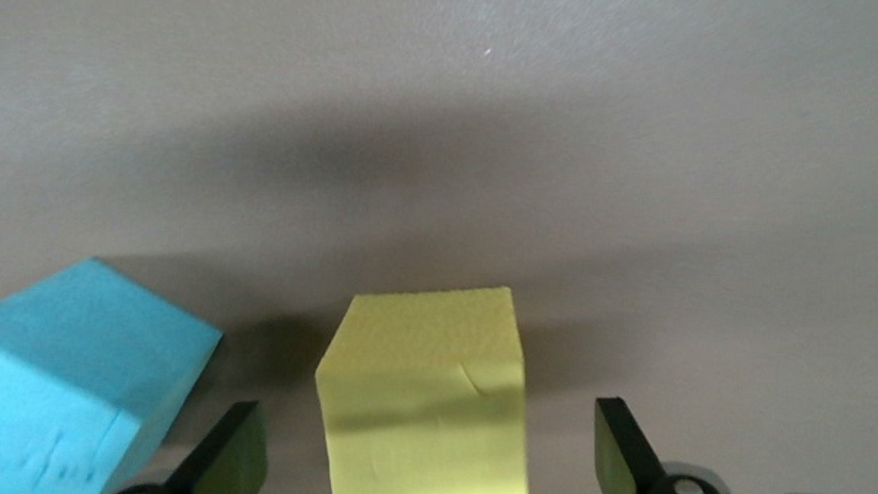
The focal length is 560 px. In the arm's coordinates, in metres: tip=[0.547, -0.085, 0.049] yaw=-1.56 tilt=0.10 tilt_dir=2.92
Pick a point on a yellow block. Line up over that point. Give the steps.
Yellow block: at (421, 381)
Spot straight below the gripper: (430, 407)
Offset right in the image ≈ -0.002 m
Offset up in the image ≈ 0.014 m
Image right, in the arm's axes = (cos(yaw), sin(yaw)) = (cos(-1.56), sin(-1.56)) = (0.011, -1.000)
Image up, in the arm's axes = (-sin(yaw), cos(yaw)) = (1.000, 0.011)
Move = offset right · image right + offset up · image up = -0.002 · (0.011, -1.000) + 0.014 · (1.000, 0.011) = (0.014, 0.002) m
Target = tip + move = (0.547, -0.085) + (0.014, 0.002) = (0.561, -0.083) m
Distance to move = √(0.014² + 0.002²) = 0.014 m
Lined up to begin with (within 0.02 m)? 0.014 < 0.02, so yes
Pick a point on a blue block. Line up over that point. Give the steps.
Blue block: at (102, 359)
Spot straight below the gripper: (430, 407)
Offset right in the image ≈ -0.107 m
Offset up in the image ≈ 0.007 m
Image right, in the arm's axes = (cos(yaw), sin(yaw)) = (cos(-1.56), sin(-1.56)) = (0.011, -1.000)
Image up, in the arm's axes = (-sin(yaw), cos(yaw)) = (1.000, 0.011)
Move = offset right · image right + offset up · image up = -0.107 · (0.011, -1.000) + 0.007 · (1.000, 0.011) = (0.006, 0.107) m
Target = tip + move = (0.547, -0.085) + (0.006, 0.107) = (0.553, 0.022) m
Distance to move = √(0.006² + 0.107²) = 0.107 m
Lined up to begin with (within 0.02 m)? 0.107 ≥ 0.02, so no
